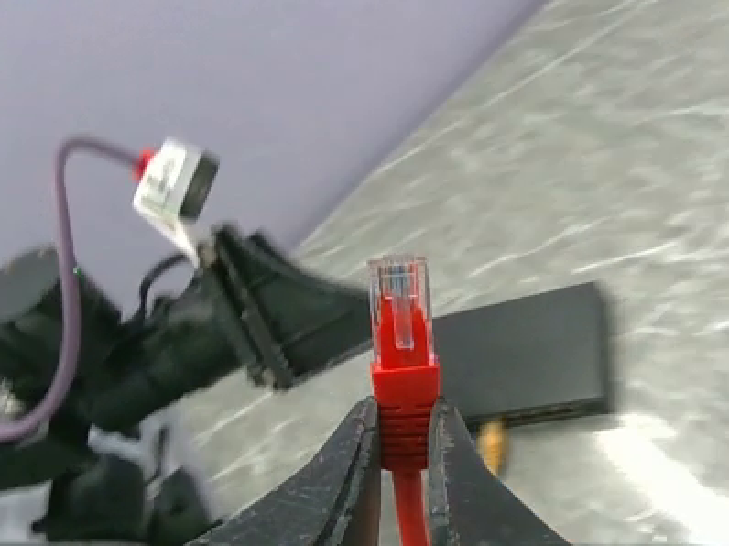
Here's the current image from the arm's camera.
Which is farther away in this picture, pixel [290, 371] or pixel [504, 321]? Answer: pixel [504, 321]
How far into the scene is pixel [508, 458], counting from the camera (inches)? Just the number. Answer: 20.1
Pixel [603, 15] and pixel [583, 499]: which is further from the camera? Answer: pixel [603, 15]
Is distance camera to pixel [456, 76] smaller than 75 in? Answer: yes
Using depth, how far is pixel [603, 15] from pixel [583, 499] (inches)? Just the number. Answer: 20.7
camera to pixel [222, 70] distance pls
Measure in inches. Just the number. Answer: 29.8
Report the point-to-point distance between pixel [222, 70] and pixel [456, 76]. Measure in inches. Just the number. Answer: 11.0
